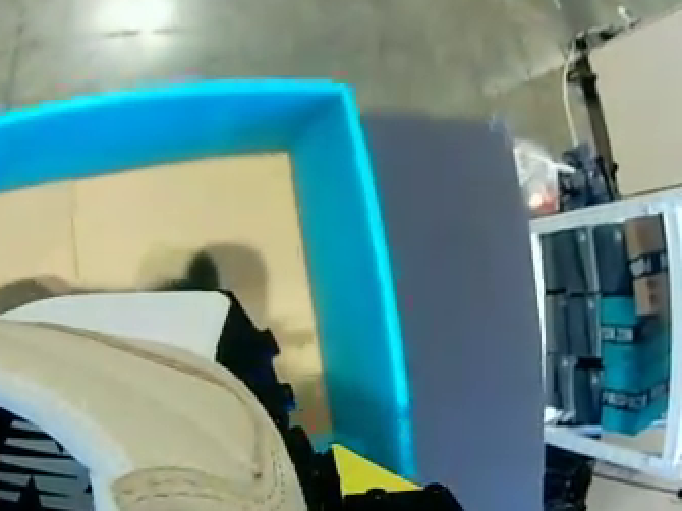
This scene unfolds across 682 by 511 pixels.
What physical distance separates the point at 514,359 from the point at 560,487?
1360 millimetres

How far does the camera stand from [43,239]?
0.311 meters

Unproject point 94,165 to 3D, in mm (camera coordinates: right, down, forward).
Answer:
(-206, -80, 315)

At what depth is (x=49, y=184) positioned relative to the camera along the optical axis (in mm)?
317

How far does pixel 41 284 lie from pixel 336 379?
0.919 feet

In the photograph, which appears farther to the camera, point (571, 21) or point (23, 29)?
point (571, 21)

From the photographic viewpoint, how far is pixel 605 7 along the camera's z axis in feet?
8.014

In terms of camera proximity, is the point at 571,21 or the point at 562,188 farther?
the point at 571,21

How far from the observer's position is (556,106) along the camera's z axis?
1.853 m

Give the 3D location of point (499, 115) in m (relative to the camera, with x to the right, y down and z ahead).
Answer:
(0.674, -0.595, 1.654)

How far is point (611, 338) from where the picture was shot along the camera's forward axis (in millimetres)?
1165

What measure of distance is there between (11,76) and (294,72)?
3.021 feet

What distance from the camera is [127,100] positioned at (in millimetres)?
230

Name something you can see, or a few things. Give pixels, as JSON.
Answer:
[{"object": "pale shoe", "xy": [3, 440]}]

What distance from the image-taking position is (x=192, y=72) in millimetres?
1175

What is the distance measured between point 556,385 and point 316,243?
1.406 m

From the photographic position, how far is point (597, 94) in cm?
189.4

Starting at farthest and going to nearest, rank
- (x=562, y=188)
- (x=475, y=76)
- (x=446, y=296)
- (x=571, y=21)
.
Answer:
1. (x=571, y=21)
2. (x=475, y=76)
3. (x=562, y=188)
4. (x=446, y=296)
